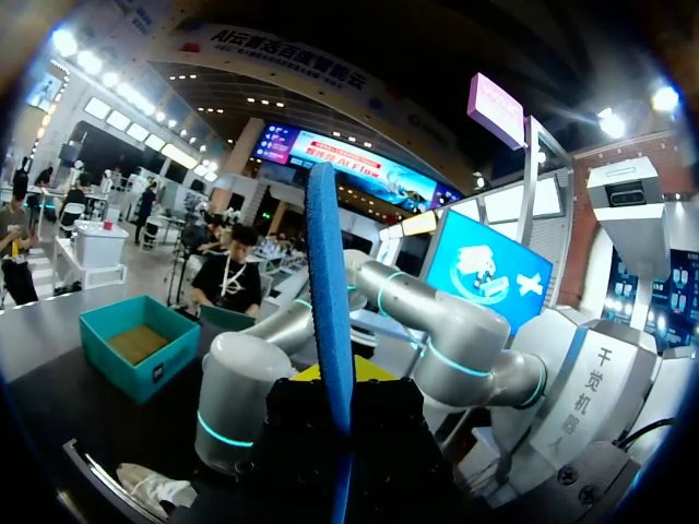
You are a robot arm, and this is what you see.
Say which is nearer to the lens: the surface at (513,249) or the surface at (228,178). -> The surface at (513,249).
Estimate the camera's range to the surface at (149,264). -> 9.3 ft.
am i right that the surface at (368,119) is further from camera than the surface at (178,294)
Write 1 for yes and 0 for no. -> 1
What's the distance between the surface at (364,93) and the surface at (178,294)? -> 18.0 ft.
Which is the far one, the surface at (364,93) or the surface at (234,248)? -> The surface at (364,93).
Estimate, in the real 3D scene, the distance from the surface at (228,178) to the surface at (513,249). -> 22.5 ft.
